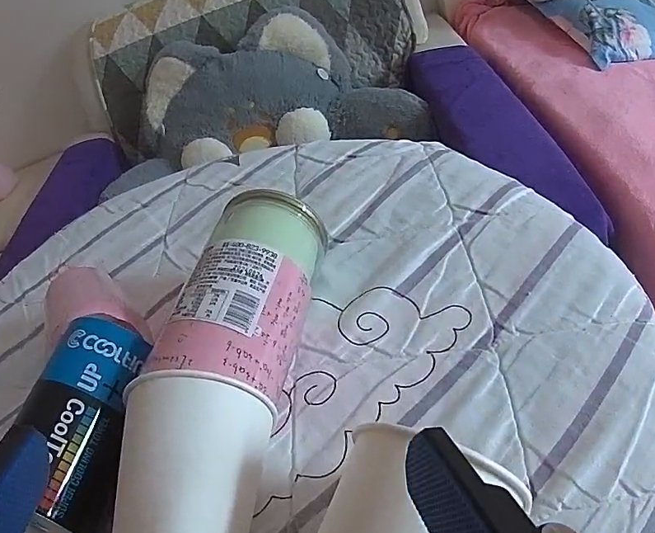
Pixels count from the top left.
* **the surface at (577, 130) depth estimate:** 25.5 inches
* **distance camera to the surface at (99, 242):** 16.3 inches
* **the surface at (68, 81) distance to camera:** 44.9 inches
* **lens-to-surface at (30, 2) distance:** 38.7 inches
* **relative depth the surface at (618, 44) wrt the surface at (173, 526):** 22.7 inches
